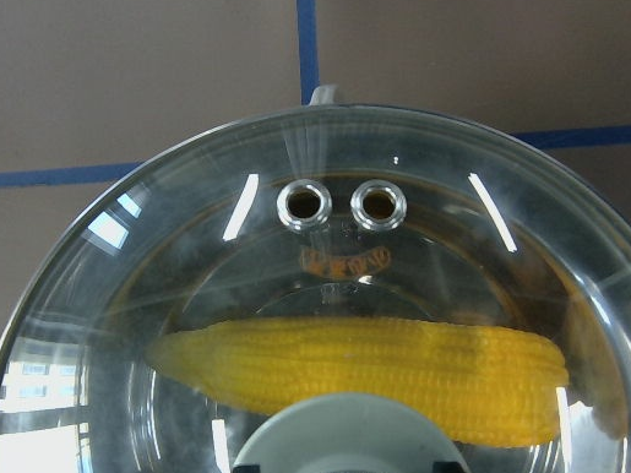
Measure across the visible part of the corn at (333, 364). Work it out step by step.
Actual size: about 16.4 cm
Edges: (155, 340), (555, 394)
Apparent size = sqrt((555 - 155)^2 + (394 - 340)^2) = 404 px
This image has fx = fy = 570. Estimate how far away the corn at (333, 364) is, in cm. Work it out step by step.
Depth = focal length * actual size / apparent size = 570 * 16.4 / 404 = 23.1 cm
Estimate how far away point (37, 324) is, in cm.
19.2
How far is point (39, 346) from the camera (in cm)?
19.4
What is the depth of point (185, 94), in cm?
32.4
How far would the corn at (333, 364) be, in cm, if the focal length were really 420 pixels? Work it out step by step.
Depth = focal length * actual size / apparent size = 420 * 16.4 / 404 = 17.0 cm
